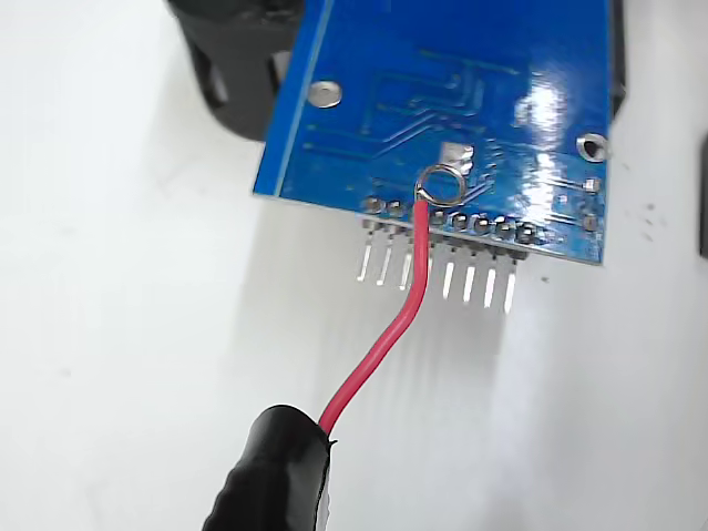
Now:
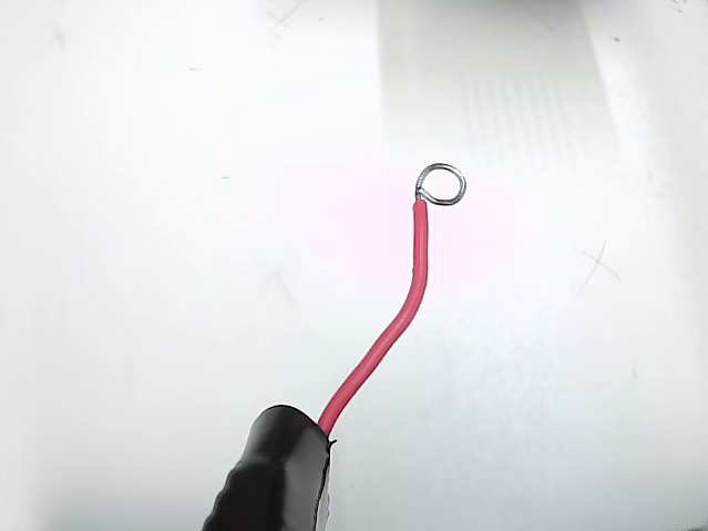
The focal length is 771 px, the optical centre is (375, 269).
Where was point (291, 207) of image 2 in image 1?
[118, 430]
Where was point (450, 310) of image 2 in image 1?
out of view
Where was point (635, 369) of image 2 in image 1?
out of view
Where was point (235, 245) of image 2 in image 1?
[65, 454]
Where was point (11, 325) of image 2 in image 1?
out of view
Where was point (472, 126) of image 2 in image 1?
[319, 378]
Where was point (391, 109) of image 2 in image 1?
[239, 336]
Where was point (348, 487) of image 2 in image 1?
out of view
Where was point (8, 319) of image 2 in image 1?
out of view
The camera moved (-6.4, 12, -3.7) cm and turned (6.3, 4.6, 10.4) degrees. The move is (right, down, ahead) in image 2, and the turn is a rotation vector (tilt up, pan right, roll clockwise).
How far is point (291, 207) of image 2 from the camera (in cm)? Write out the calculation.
In image 1: (118, 430)
Lens distortion: too large to triangulate
Depth ≈ 26.5 cm
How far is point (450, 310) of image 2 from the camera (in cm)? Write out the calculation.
In image 1: out of view, so can't triangulate
Depth ≈ 24.7 cm
